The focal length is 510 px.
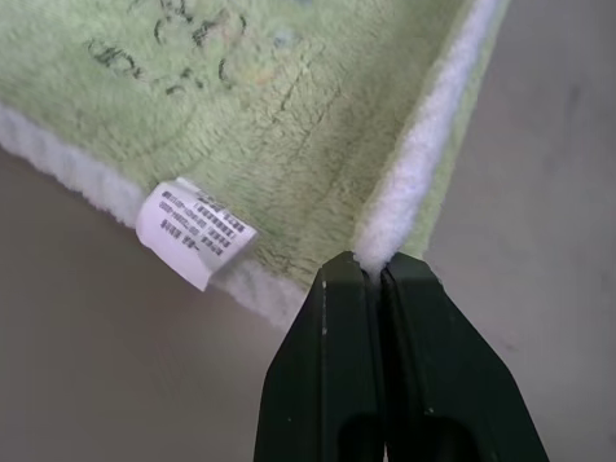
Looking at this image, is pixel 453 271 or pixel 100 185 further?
pixel 453 271

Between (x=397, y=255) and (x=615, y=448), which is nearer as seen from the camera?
(x=397, y=255)

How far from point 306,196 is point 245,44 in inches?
2.13

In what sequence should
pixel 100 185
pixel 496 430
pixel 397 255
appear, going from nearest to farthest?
pixel 496 430, pixel 397 255, pixel 100 185

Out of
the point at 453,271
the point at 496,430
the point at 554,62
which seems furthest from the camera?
the point at 554,62

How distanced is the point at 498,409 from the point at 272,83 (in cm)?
11.1

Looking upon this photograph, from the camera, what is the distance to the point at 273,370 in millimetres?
67

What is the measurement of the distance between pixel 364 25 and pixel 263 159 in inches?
2.63

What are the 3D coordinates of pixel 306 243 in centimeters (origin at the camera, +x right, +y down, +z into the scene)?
(0.0, 0.3, 12.1)

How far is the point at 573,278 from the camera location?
0.201 m

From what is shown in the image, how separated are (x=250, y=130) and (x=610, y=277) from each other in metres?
0.168

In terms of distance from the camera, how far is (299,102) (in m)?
0.145

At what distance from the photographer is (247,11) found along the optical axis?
15.5 centimetres

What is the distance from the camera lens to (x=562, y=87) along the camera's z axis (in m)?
0.248

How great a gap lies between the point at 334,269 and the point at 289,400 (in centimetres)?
2.6

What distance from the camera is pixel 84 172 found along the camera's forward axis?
0.123 metres

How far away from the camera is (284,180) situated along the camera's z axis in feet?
0.428

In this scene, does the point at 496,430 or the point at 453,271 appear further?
the point at 453,271

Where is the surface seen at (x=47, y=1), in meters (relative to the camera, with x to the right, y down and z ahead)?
(-0.071, -0.062, 0.137)

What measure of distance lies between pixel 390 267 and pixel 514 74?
0.187 meters

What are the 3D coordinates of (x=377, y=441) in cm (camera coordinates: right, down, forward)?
(0.8, 2.5, 6.1)

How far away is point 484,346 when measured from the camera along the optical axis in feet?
0.224

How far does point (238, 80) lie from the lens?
14.4cm
